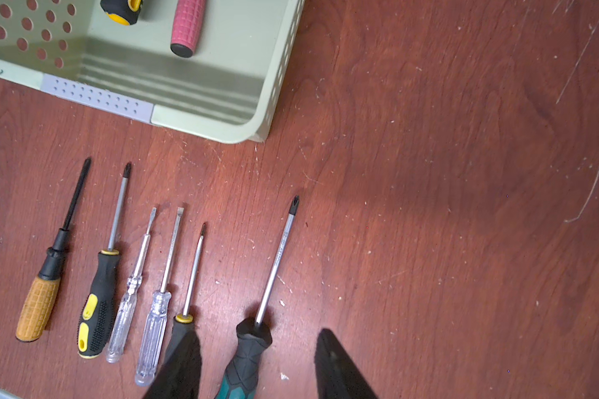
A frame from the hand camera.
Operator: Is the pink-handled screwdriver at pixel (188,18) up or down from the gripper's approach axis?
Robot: up
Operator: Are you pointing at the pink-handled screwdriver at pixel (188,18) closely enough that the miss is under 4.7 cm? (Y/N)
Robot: N
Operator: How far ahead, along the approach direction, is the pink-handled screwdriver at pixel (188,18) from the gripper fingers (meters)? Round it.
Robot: 0.20 m
